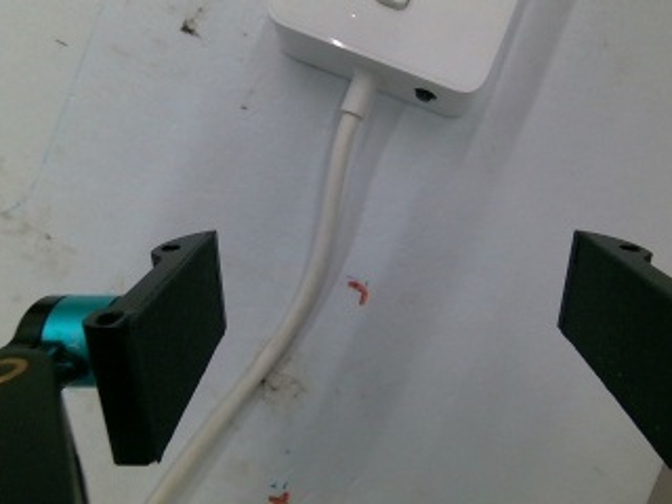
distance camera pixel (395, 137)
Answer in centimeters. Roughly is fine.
19
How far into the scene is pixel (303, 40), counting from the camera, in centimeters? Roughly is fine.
17
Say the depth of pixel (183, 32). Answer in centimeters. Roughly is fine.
20
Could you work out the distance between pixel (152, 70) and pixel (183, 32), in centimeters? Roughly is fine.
2
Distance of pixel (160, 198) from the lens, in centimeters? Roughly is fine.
20
